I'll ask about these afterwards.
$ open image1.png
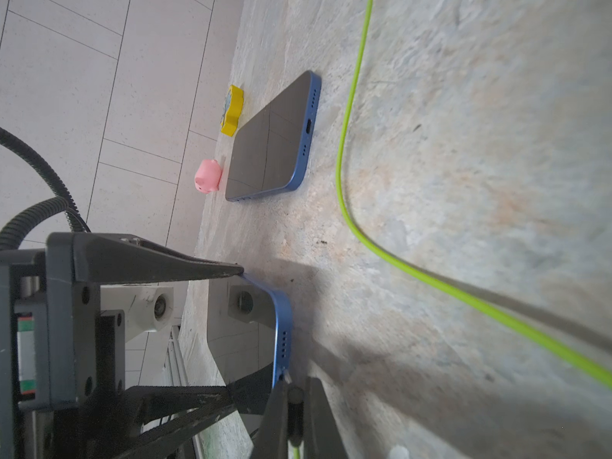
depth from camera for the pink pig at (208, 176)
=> about 35.3 cm
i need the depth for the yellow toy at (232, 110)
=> about 33.0 cm
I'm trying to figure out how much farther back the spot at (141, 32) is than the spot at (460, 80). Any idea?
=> about 35.4 cm
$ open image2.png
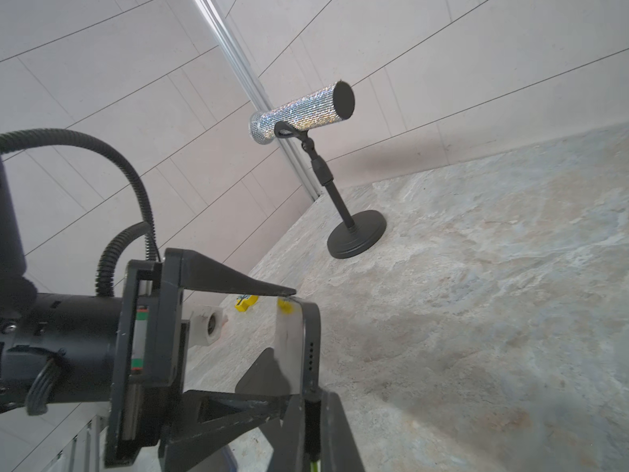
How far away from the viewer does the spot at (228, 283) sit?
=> about 16.5 cm
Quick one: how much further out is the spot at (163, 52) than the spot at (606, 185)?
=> about 33.1 cm
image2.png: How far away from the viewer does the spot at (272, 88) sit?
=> about 70.6 cm
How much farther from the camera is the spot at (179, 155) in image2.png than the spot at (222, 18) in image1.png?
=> 13.9 cm
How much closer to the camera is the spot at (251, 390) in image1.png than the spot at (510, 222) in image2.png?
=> 18.3 cm
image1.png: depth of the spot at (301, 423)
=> about 8.5 cm
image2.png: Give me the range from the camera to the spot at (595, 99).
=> about 36.0 cm
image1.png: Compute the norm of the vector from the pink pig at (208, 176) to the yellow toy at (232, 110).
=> about 8.7 cm
